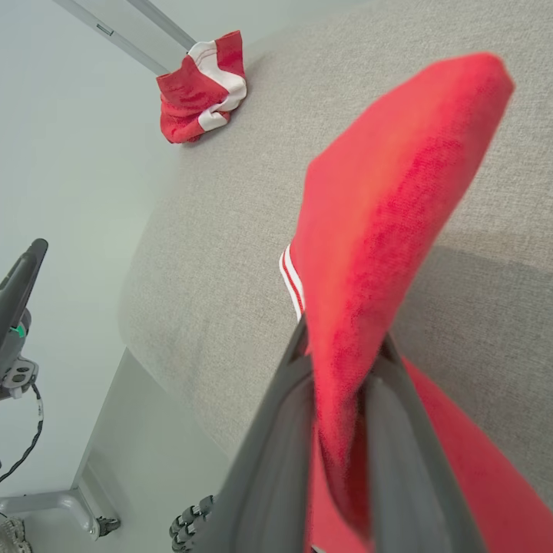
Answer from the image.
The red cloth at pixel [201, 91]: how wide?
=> My estimate is 9.8 centimetres.
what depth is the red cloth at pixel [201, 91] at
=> Roughly 45.0 centimetres from the viewpoint.
